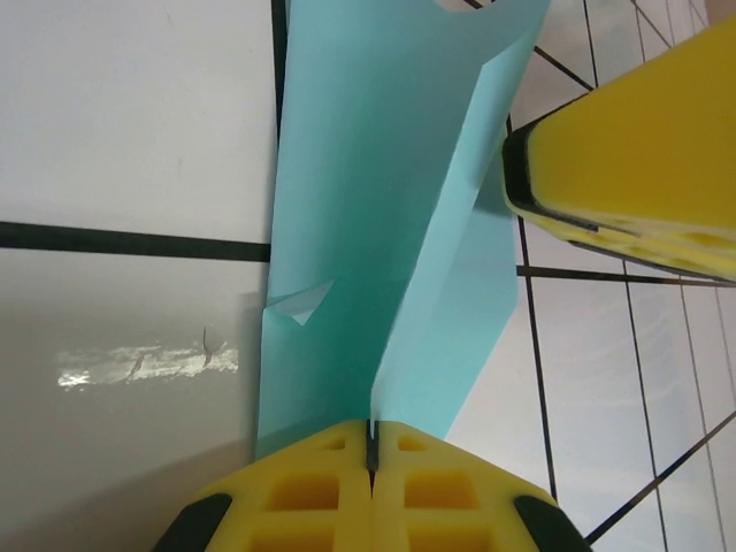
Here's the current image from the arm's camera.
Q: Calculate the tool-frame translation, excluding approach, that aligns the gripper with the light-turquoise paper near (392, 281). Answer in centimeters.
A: Move 0.5 centimeters to the right and 2.1 centimeters up.
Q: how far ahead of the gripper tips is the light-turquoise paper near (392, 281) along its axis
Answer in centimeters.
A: Roughly 3.3 centimeters ahead of the tips.
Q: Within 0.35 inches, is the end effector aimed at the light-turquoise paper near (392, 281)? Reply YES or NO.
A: NO
